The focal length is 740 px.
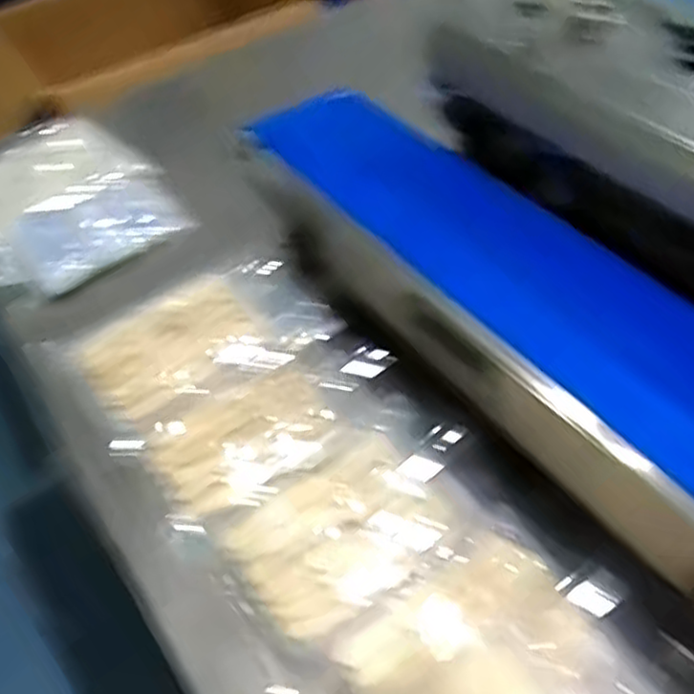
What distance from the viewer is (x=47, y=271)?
2.907 feet

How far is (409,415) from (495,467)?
98 millimetres

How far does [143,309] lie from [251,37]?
787 mm

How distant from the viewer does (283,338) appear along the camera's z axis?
732mm

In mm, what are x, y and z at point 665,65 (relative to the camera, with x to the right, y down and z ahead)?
(273, -241, 634)

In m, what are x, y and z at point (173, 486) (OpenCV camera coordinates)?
(-0.153, 0.123, 0.653)

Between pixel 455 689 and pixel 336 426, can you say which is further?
pixel 336 426

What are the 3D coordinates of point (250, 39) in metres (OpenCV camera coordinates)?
(-0.175, -0.560, 1.347)

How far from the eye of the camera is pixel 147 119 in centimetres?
134.4

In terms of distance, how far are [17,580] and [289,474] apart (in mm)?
1650

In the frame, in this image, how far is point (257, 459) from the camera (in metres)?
0.66

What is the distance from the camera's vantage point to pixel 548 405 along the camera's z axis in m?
0.58

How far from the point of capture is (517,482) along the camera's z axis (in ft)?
1.98

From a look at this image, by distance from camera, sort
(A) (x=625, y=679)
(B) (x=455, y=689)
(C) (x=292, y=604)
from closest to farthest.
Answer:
(B) (x=455, y=689)
(A) (x=625, y=679)
(C) (x=292, y=604)

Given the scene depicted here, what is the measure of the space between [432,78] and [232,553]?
50.1 centimetres

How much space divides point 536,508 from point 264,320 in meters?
0.32

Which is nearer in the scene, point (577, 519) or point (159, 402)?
point (577, 519)

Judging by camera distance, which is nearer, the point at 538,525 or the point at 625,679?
the point at 625,679

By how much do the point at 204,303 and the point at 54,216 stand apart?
13.49 inches

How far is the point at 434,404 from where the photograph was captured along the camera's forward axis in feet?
2.17

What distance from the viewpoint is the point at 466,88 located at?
0.74m

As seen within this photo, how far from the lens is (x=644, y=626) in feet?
1.73

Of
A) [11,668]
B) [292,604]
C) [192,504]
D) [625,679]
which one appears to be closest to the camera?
[625,679]
